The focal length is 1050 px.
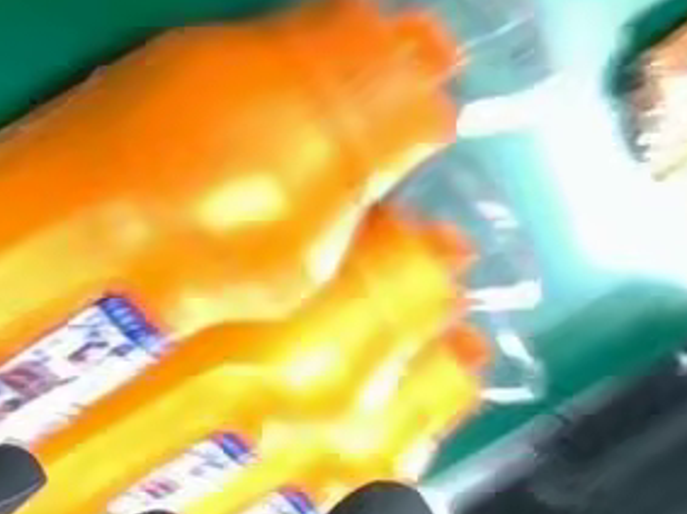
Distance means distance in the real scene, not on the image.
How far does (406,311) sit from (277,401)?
0.174 ft

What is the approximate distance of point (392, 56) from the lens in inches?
9.99

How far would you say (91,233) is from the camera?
0.229 m

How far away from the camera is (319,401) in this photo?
35.2 cm

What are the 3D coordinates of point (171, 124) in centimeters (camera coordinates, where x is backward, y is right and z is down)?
(-23.1, -3.9, -3.0)

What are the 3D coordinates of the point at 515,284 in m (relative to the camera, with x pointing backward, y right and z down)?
(-0.374, 0.057, 0.010)

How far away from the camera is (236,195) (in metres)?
0.238

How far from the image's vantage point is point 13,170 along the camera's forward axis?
22.8 cm

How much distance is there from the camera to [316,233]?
10.09 inches

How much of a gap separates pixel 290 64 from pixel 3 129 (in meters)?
0.079

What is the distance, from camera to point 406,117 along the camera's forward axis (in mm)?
258

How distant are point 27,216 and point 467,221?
0.178m

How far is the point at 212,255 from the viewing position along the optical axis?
0.797 feet

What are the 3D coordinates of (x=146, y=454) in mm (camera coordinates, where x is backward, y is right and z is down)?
(-335, -64, 65)

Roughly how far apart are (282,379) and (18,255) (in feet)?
0.434

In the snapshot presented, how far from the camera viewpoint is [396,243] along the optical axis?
1.166 feet
